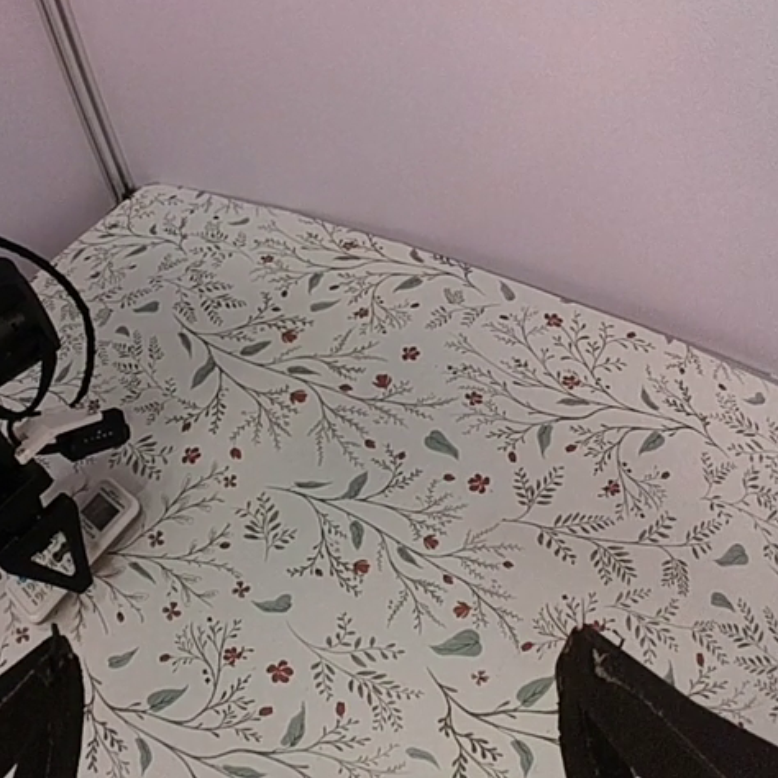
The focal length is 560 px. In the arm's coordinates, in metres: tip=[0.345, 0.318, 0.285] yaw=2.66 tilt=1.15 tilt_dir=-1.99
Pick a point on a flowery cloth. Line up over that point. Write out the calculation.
Flowery cloth: at (404, 463)
Where the gripper would land: (381, 743)
Offset right in the image ~ 0.033 m
Offset up in the image ~ 0.209 m
Image right, in the arm's axes = (cos(yaw), sin(yaw)) = (cos(2.66), sin(2.66)) = (-0.886, 0.463)
Image up, in the arm's axes = (-sin(yaw), cos(yaw)) = (-0.463, -0.886)
Move = offset right * image right + offset up * image up = 0.033 * (-0.886, 0.463) + 0.209 * (-0.463, -0.886) = (-0.126, -0.170) m
Target = tip + move = (0.345, 0.318) + (-0.126, -0.170) = (0.219, 0.148) m
Length of the move = sqrt((-0.126)**2 + (-0.170)**2) = 0.212 m
Lined up already (within 0.02 m)? 0.212 >= 0.02, so no
